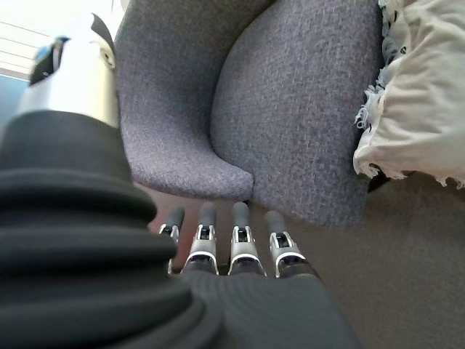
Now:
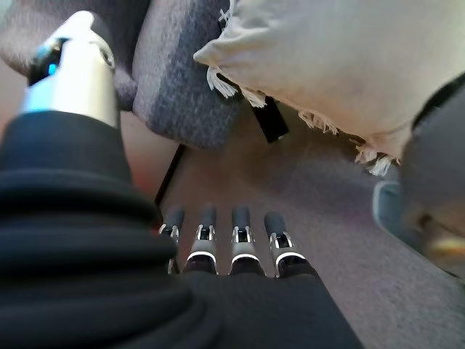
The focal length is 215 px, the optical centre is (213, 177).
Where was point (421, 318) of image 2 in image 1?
out of view
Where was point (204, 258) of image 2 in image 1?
on the gripper
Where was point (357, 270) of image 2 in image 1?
out of view
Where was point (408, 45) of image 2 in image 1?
out of view
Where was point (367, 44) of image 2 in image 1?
out of view
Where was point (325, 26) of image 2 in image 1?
out of view
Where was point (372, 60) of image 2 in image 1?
out of view
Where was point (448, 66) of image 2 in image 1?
out of view
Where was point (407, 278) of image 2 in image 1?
out of view
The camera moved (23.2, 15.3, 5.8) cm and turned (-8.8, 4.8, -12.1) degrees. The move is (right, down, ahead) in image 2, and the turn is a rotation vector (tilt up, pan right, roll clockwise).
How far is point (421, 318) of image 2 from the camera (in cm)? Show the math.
In image 1: out of view, so can't triangulate
Estimated depth ~ 32.5 cm
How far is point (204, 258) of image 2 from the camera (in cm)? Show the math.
In image 1: it moves with the camera, so can't triangulate
Estimated depth ~ 9.9 cm
